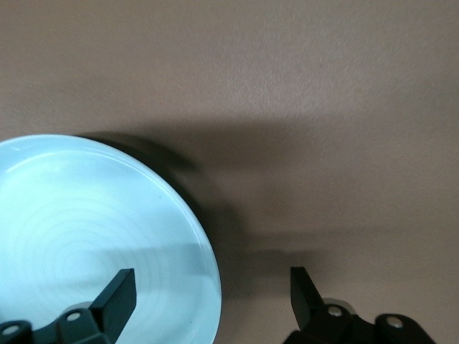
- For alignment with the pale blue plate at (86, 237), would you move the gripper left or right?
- left
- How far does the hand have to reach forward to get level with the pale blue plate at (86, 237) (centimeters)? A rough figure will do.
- 2 centimetres
